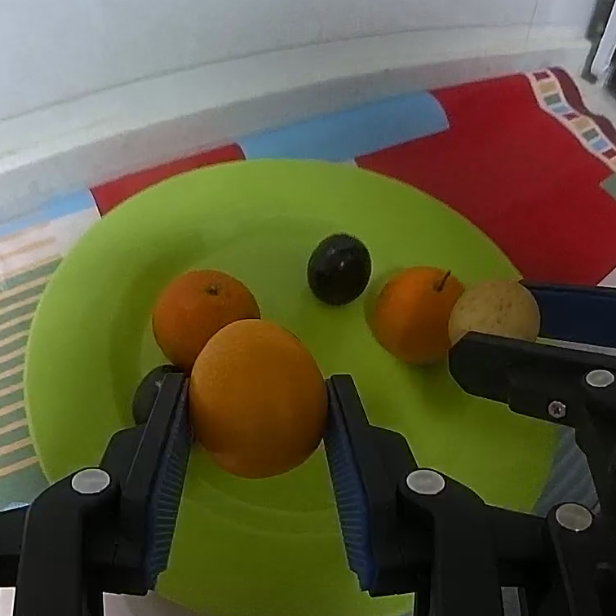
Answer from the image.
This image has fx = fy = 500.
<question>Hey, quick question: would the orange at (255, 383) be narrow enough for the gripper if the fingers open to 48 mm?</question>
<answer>yep</answer>
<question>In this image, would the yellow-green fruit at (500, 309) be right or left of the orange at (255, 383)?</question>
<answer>right</answer>
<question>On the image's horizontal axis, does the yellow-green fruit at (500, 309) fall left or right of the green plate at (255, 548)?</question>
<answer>right</answer>
